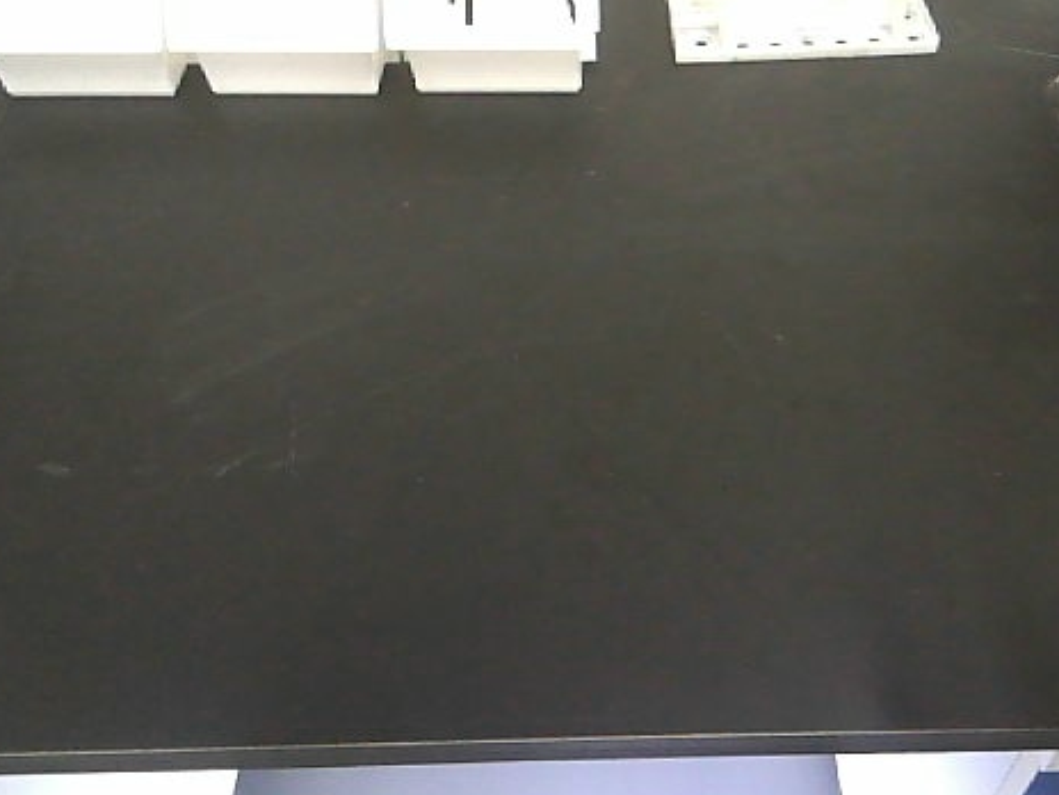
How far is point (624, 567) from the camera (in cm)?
61.3
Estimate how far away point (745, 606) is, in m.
0.592
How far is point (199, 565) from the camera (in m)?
0.618
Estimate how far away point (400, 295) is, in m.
0.743
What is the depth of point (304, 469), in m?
0.652
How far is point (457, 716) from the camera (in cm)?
55.5
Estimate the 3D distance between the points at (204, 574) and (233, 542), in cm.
2.3
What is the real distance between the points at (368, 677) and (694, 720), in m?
0.167
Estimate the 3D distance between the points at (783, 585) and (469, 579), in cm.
16.9
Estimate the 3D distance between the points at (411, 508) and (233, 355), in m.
0.183
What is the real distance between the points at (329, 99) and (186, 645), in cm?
48.8
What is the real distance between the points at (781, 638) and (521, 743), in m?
0.143
